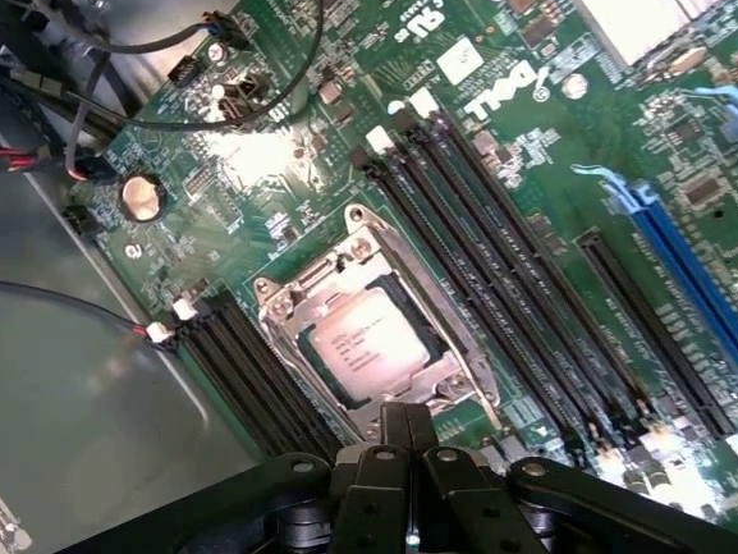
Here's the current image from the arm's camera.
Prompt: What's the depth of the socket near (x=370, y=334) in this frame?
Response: 21.4 cm

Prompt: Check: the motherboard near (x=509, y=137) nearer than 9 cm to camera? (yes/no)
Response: no

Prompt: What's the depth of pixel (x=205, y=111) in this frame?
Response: 21.9 cm

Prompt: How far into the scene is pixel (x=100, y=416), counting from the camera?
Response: 20.4 cm

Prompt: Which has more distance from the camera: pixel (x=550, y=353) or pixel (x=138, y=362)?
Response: pixel (x=138, y=362)

